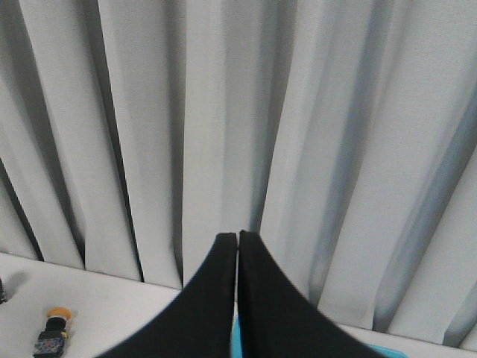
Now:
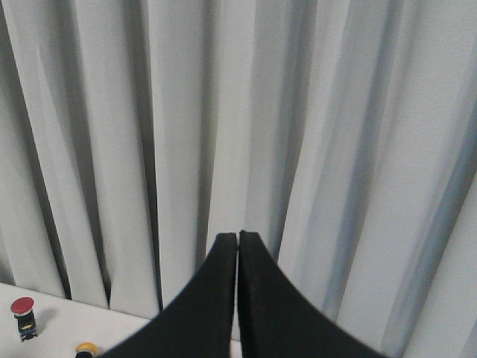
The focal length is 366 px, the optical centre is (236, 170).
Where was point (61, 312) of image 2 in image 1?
[32, 275]
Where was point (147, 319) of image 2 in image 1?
[125, 281]
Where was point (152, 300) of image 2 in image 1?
[129, 261]
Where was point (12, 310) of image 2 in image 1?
out of view
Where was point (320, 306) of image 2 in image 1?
[309, 263]
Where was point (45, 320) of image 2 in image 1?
[15, 284]
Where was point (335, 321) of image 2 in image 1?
[324, 276]
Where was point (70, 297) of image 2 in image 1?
[42, 259]
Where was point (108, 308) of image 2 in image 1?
[84, 269]
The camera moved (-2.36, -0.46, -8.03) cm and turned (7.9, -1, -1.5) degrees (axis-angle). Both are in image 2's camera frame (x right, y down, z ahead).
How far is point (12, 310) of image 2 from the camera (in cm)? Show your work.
Match in image 1: out of view, so can't triangulate
Depth ≈ 67.0 cm
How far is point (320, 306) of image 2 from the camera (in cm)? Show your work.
Match in image 1: (309, 263)
Lens distortion: small
With the camera's turn undone = (309, 263) rotated by (-7.9, 1, 1.5) degrees = (316, 322)
Shift in y = 322 − 306 = 16 px
Pixels from centre = 322 − 170 = 152 px
Depth = (focal length × move down − pixels from centre × move ahead) ÷ shift = (366 × (-0.46) − 152 × (-8.03)) ÷ 16 = (-168.36 − (-1220.56)) ÷ 16 = 1052.2 ÷ 16 = 65.8 cm
